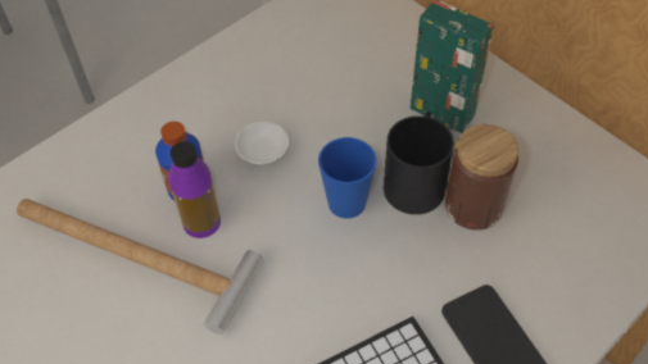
[request] Distance from the spot at pixel (128,91) to the hammer near (157,260)? Reply in plain English.
[reply] Roughly 0.321 m in a straight line.
[request] Let me know the depth of the mug near (417,150). Reply in plain English.
[reply] 1.093 m or so.
[request] How much distance separates the camera from the jar near (481,176)? Reply in plain English.
[reply] Depth: 0.960 m.
[request] What's the range from the camera to the bottle near (193,191)? Reply in plain English.
[reply] I'd say 0.973 m.
[request] Tell me how far into the scene the spot at pixel (402,136) sits, measured from the camera. Reply in plain English.
[reply] The camera is 1.060 m from the spot at pixel (402,136).
